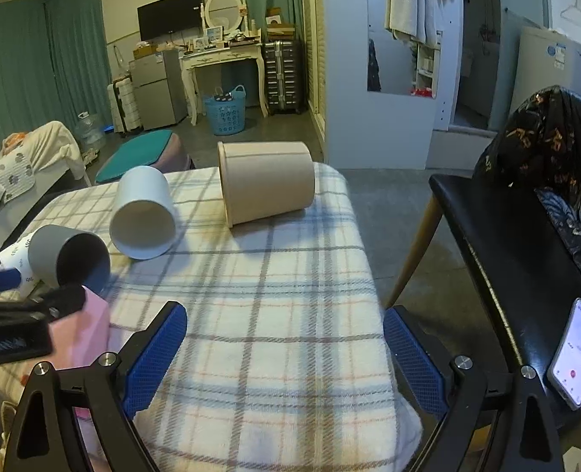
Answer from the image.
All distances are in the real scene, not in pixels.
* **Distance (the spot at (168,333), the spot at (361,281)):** 16.1 centimetres.
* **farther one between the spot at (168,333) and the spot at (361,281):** The spot at (361,281).
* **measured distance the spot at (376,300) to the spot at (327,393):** 8.4 centimetres.
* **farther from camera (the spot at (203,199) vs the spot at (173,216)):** The spot at (203,199).
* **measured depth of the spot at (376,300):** 19.7 centimetres.
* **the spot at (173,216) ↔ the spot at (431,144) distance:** 148.8 centimetres.
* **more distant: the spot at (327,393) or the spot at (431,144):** The spot at (431,144).
